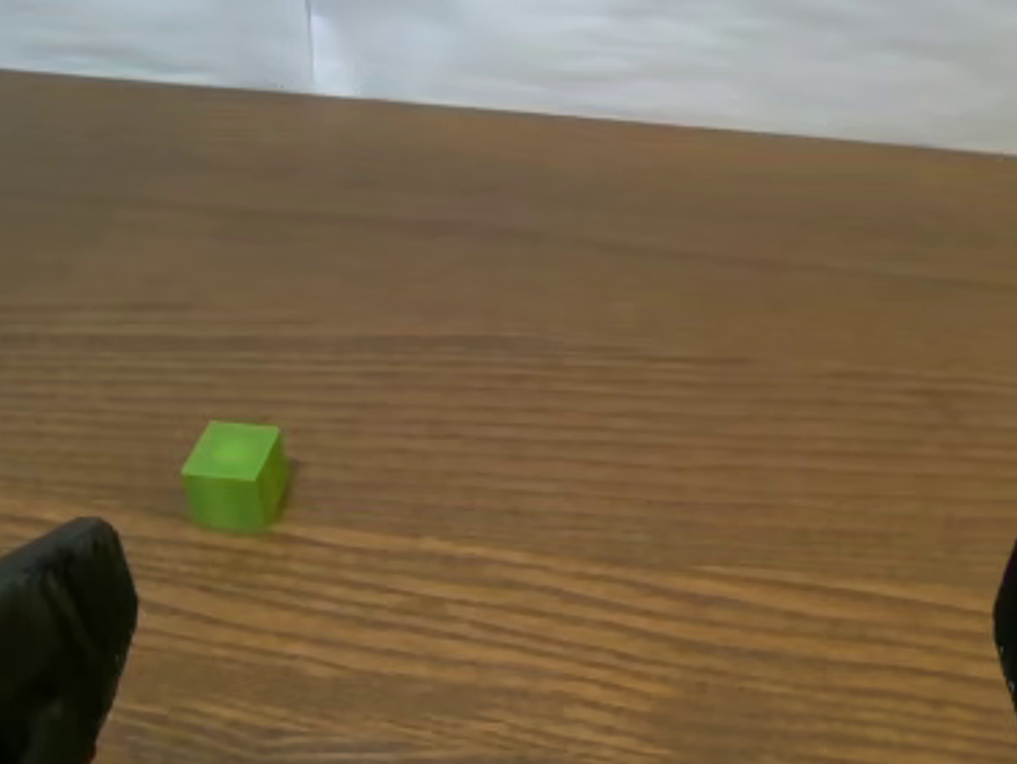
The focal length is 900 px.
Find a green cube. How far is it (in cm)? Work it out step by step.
Pixel: (237, 468)
Edge pixels: (230, 529), (239, 425)
Size in pixels = sqrt((239 - 230)**2 + (529 - 425)**2) = 104 px
Real size ~ 3.6 cm
Depth = focal length * real size / size in pixels = 900 * 3.6 / 104 = 31.2 cm
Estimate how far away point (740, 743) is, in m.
0.259
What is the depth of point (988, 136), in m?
0.615
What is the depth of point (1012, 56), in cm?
58.4
